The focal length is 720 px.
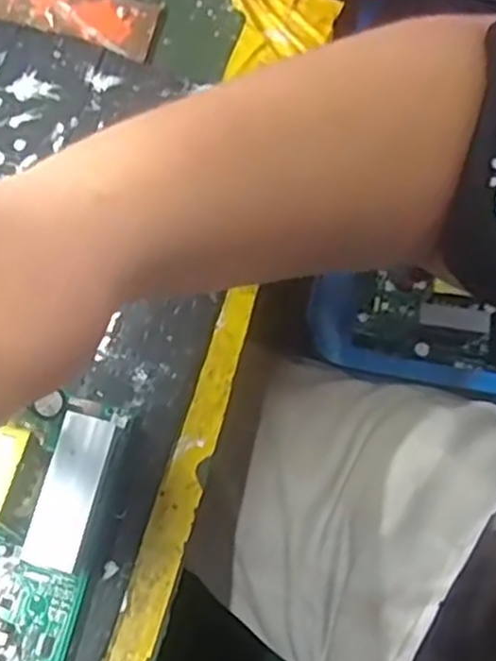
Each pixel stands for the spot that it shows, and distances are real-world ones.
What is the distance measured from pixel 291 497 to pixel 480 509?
0.12 meters

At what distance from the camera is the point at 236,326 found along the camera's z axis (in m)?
0.40

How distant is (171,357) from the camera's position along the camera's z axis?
389 mm

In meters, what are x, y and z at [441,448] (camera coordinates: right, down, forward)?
(0.121, 0.079, 0.482)

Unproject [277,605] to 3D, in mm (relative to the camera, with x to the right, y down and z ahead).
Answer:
(20, 201, 510)

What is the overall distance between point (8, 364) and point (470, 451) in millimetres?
377

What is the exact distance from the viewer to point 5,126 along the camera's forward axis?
43.0 cm

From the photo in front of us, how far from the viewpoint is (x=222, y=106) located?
272 millimetres

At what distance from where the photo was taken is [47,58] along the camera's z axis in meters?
0.45

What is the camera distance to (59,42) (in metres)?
0.46

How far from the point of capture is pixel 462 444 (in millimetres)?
489

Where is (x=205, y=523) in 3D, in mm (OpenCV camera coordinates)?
(-33, 145, 524)

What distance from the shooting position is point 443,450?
18.88 inches

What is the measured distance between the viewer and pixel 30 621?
0.32m
